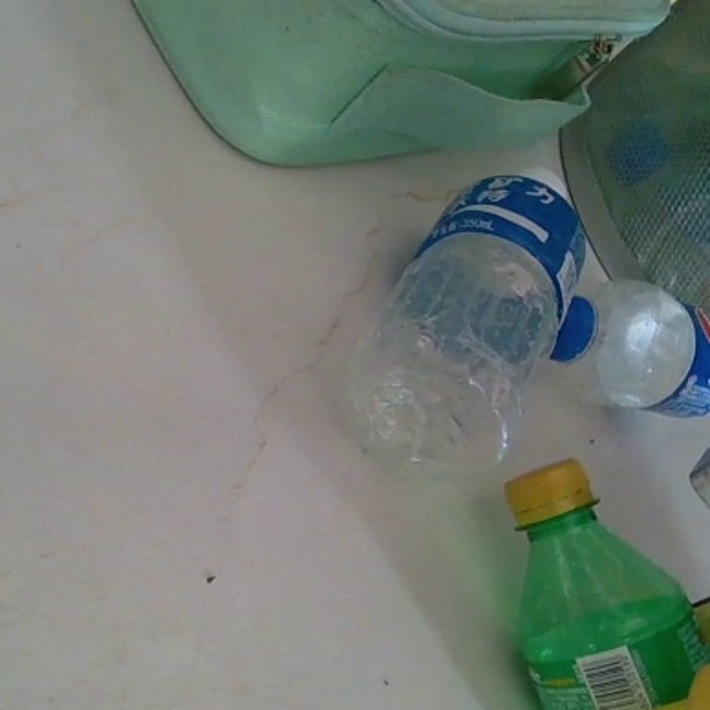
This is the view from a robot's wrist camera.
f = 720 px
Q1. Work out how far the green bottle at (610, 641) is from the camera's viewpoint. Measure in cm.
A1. Approximately 23.4 cm.

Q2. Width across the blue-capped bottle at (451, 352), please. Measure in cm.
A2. Approximately 6.1 cm.

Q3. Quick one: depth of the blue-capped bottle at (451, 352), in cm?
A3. Approximately 22.3 cm.

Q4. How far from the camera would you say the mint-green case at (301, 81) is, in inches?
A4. Approximately 9.7 in.

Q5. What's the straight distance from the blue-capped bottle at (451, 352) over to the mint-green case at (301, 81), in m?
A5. Approximately 0.109 m.

